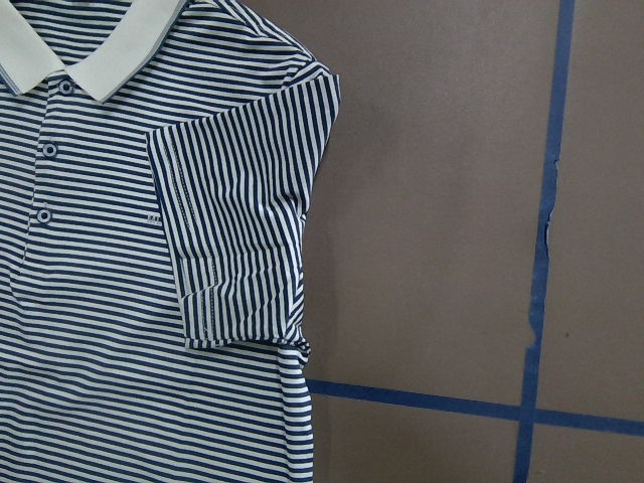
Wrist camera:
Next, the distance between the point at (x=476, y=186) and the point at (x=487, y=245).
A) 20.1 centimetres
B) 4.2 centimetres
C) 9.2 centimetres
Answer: B
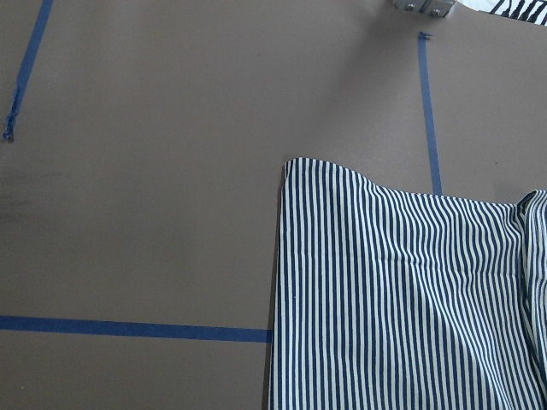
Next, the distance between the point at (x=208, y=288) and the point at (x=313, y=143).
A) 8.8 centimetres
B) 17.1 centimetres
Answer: B
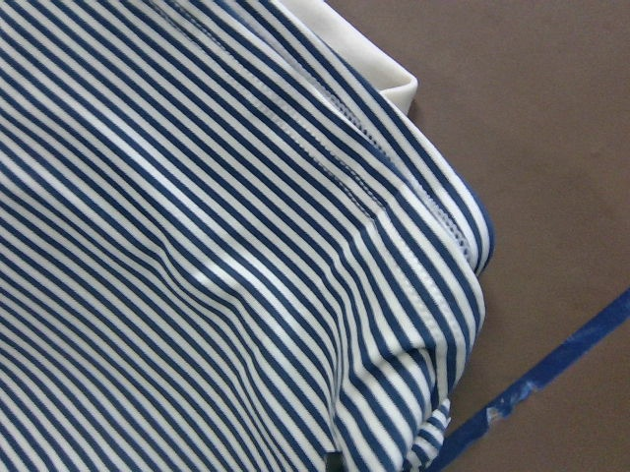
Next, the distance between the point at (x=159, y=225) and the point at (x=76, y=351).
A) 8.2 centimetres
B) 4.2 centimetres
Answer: A
